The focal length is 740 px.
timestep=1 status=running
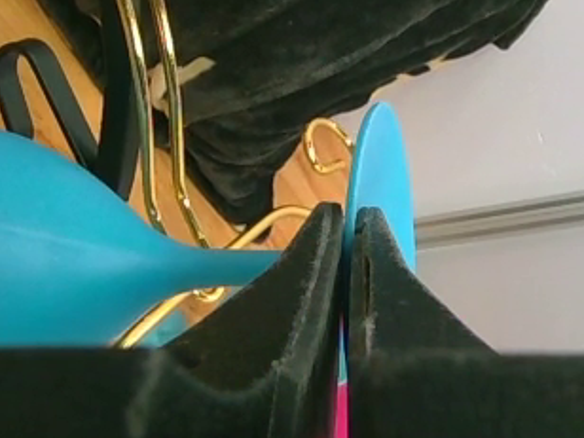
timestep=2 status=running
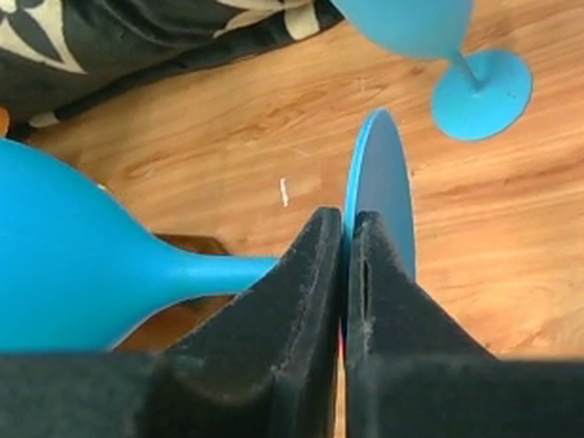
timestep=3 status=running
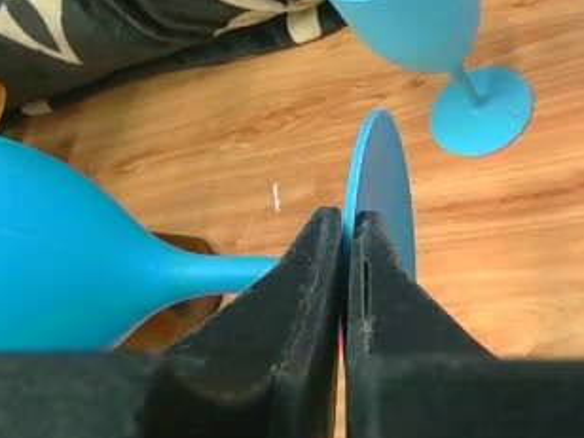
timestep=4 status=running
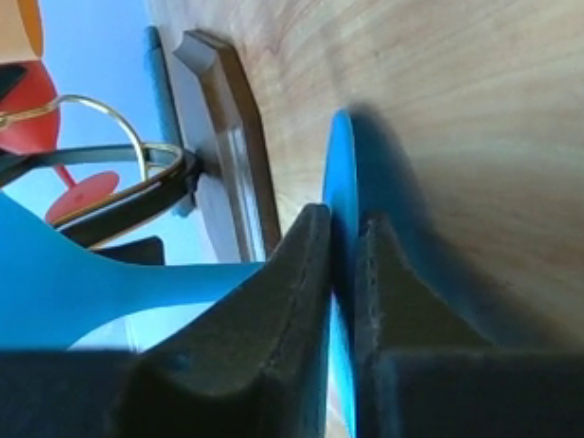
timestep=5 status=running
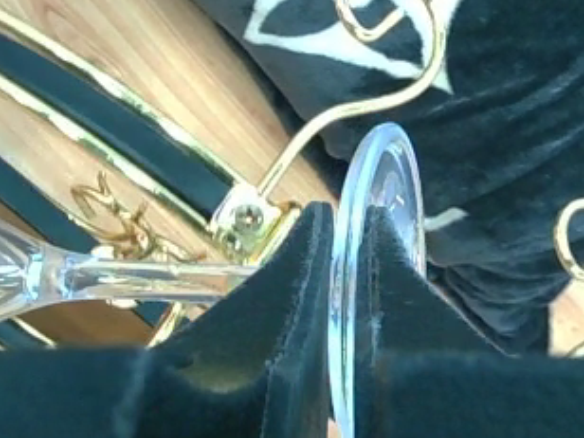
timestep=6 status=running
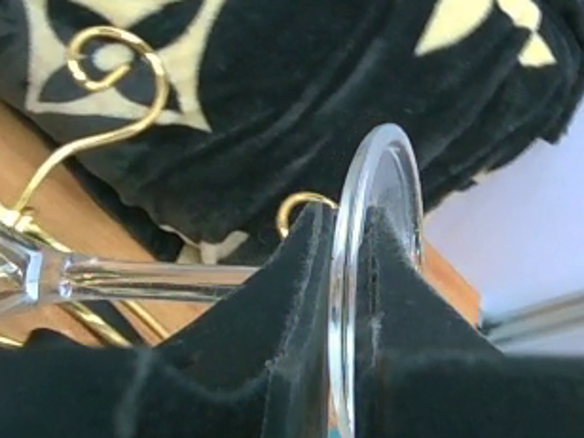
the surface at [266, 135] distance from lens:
47.7 cm
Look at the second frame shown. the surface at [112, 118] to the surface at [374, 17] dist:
41.4 cm
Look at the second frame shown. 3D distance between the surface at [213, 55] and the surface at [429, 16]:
31.9 cm
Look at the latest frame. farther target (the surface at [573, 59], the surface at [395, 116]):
the surface at [573, 59]
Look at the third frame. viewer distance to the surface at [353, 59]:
58.6 cm
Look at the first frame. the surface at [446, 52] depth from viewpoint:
57.3 cm
